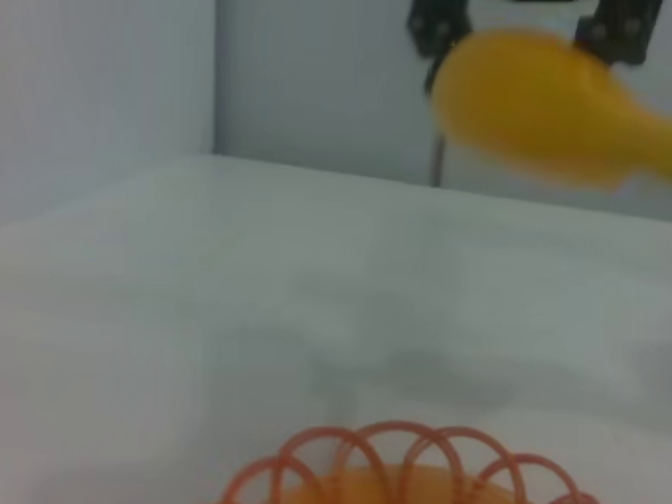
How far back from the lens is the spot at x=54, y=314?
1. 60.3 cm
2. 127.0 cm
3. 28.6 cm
1.
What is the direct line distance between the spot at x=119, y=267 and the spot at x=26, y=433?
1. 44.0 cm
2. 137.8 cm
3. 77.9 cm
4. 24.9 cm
4.
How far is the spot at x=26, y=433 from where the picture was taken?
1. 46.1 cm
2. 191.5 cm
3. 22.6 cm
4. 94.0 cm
1.
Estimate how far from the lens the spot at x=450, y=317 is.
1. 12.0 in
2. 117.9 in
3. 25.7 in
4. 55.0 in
3.
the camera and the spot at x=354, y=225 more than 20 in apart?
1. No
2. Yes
2.
